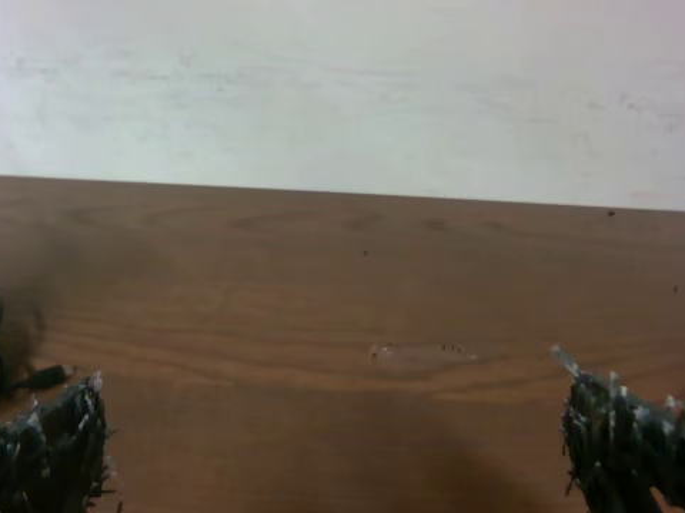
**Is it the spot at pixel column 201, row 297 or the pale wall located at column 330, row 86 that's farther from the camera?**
The pale wall located at column 330, row 86

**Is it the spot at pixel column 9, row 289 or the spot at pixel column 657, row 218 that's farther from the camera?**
The spot at pixel column 657, row 218

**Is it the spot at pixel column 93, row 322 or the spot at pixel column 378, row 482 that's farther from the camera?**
The spot at pixel column 93, row 322

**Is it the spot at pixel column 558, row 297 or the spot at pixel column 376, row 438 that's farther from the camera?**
The spot at pixel column 558, row 297

